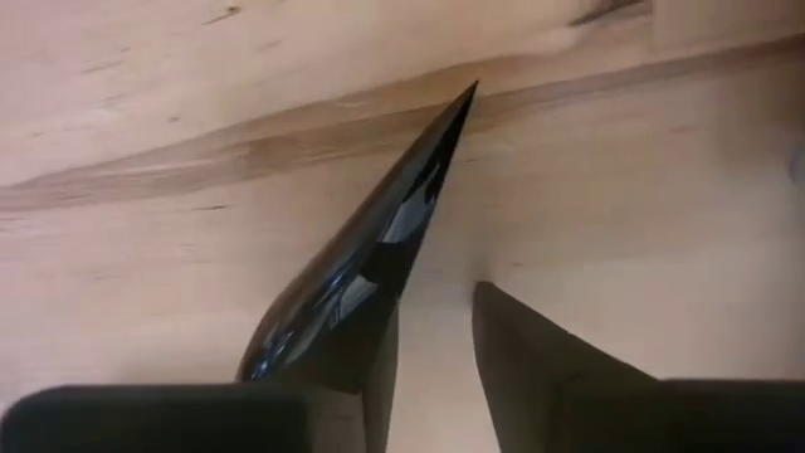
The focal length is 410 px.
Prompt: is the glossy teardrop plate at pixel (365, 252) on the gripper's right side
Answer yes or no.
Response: no

